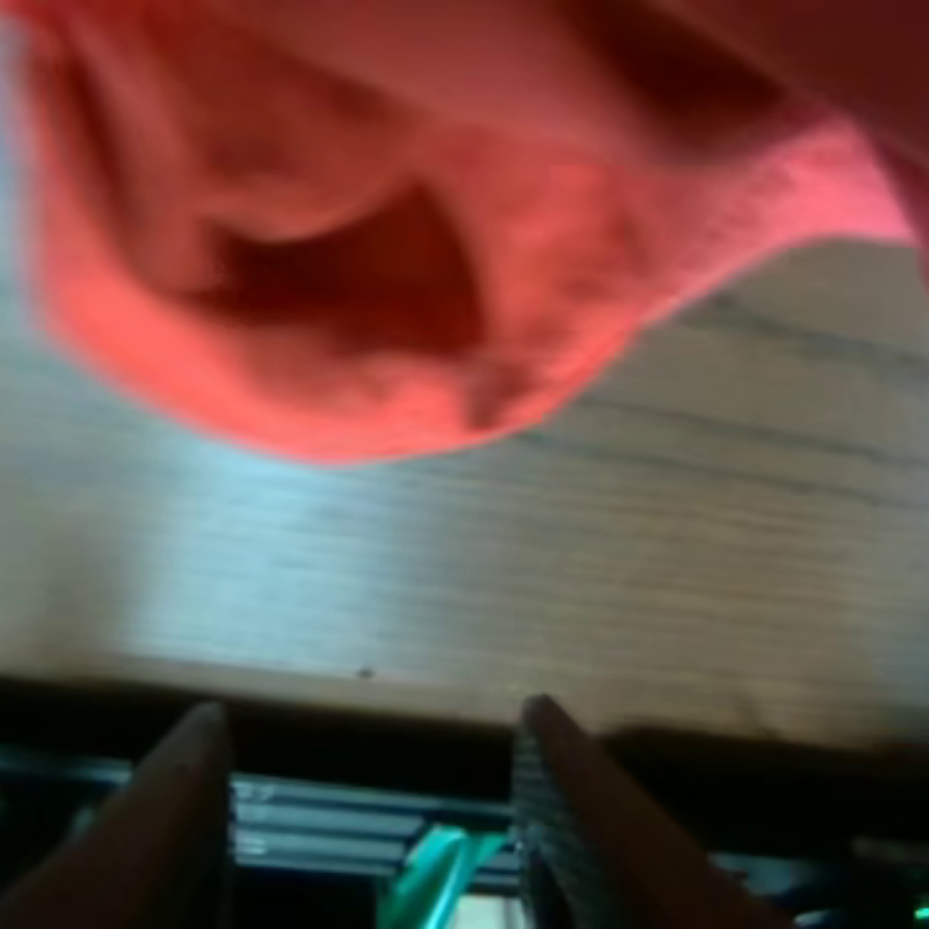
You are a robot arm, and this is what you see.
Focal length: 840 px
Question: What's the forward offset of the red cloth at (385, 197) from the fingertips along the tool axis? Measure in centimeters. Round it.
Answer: 5 centimeters.

